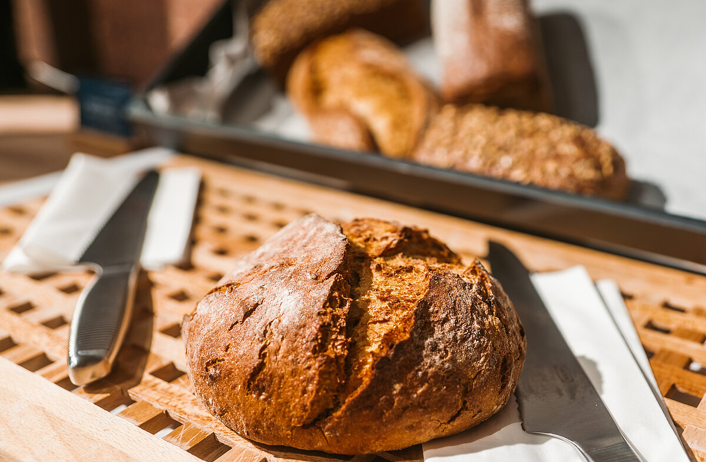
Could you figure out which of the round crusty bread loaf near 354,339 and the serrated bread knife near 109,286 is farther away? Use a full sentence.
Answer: Of the round crusty bread loaf near 354,339 and the serrated bread knife near 109,286, the one farther from the camera is the serrated bread knife.
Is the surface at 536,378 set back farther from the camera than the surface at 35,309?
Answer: No.
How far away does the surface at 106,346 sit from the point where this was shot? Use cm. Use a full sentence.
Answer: Relative to the camera, the surface at 106,346 sits at a depth of 41.7 centimeters.
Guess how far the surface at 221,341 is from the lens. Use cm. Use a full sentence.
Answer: From where the picture was taken, the surface at 221,341 is about 36.5 centimeters away.
